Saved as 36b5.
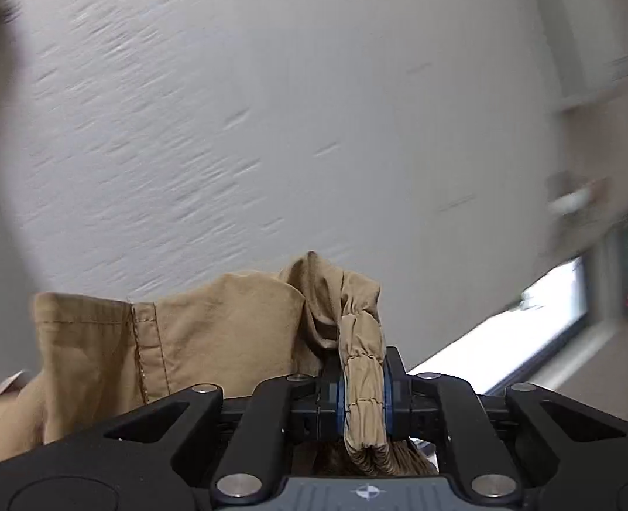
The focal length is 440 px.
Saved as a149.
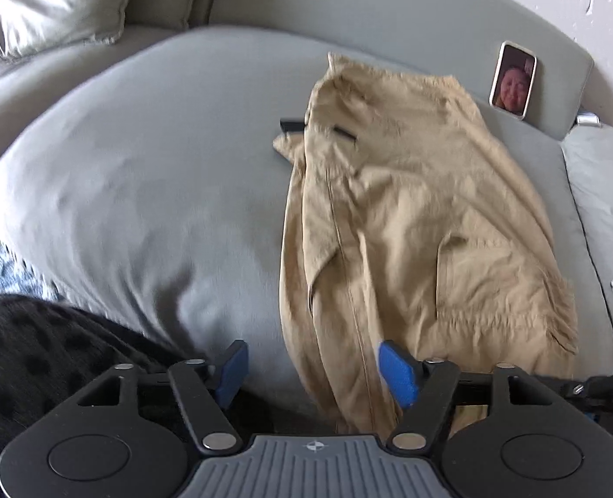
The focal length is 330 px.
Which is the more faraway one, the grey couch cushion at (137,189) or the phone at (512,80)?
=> the phone
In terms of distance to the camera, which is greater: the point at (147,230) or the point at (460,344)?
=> the point at (147,230)
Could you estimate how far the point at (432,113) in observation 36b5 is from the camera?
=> approx. 116.8 cm
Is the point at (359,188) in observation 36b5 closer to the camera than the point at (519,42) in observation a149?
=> no
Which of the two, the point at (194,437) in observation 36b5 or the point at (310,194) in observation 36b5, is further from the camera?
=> the point at (310,194) in observation 36b5
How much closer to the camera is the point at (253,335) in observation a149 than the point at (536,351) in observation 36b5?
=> 149.6 cm
